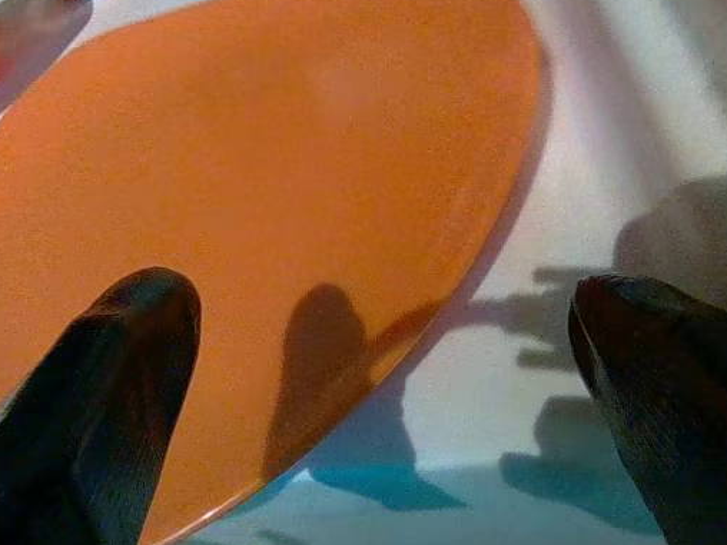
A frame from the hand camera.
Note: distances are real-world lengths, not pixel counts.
The distance of pixel [381, 173] from pixel [697, 501] is about 10.7 centimeters.
A string stretched from pixel [122, 42] to pixel [304, 183] would measure 16.9 centimeters.
The z-distance from the camera to pixel [219, 494] is 12.5 centimeters.
Of pixel [703, 173] and pixel [697, 501], the more remote from the camera is pixel [703, 173].
The distance from pixel [142, 27] to pixel [219, 494] is 23.4 centimeters.
In terms of distance to the camera, between pixel [381, 173] and pixel [142, 27] the larger belongs to pixel [142, 27].
Relative to the camera, pixel [304, 183] sits at a depth of 16.6 centimeters.
The depth of pixel [122, 42] is 27.1 centimeters.
